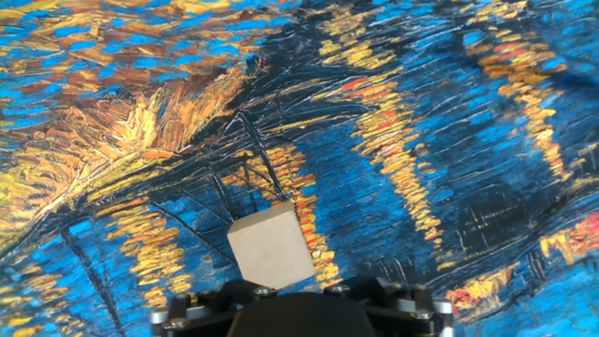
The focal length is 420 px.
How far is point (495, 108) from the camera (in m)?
0.416
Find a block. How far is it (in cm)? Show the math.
Location: (271, 247)
Edge pixels: (237, 262), (303, 237)
Size in the image = √((303 - 237)² + (262 - 237)²) = 71 px
Physical size ≈ 6.0 cm
Depth = focal length × physical size / size in the image = 420 × 6.0 / 71 = 35.5 cm
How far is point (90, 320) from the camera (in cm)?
41.0
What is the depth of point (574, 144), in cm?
42.3
